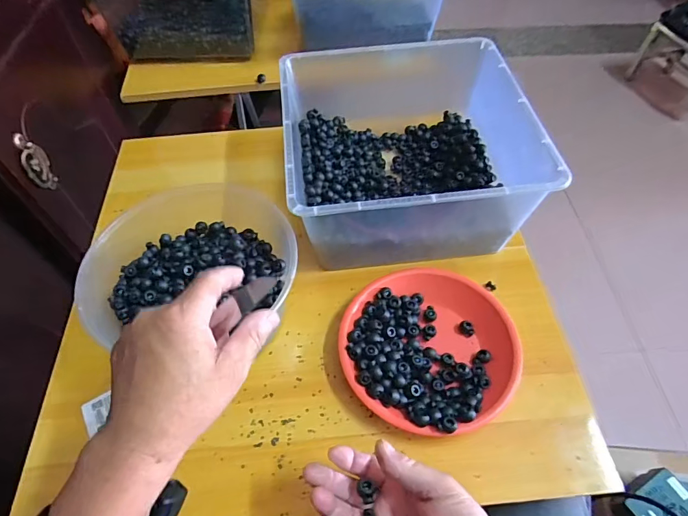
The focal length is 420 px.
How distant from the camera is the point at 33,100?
61.3 cm

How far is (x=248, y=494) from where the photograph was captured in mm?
406

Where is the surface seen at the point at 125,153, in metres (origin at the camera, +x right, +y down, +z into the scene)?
(-0.347, -0.164, 0.674)

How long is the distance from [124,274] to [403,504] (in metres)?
0.38

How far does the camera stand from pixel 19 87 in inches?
22.80

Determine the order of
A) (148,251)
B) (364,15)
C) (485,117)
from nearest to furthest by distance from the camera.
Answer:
1. (148,251)
2. (485,117)
3. (364,15)

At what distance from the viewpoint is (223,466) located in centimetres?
42.2

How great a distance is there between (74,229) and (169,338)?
0.50 m

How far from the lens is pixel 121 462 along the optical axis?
245 millimetres

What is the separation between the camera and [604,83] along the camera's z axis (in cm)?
130.7

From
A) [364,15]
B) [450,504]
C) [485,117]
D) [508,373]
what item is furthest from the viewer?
[364,15]

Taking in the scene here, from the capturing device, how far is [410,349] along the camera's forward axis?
1.544 ft

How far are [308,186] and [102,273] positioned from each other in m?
0.27

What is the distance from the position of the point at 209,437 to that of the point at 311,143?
1.348 ft

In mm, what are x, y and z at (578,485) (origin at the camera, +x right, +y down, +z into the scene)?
(230, 224, 409)

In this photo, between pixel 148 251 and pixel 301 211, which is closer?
pixel 301 211

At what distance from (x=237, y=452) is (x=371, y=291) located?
0.766 feet

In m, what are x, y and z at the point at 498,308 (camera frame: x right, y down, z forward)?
(0.177, 0.058, 0.486)

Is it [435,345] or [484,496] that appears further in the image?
[435,345]

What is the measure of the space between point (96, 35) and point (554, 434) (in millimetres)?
913

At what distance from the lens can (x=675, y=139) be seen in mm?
1334

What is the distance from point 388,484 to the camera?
0.35 meters

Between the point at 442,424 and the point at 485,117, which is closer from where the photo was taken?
the point at 442,424
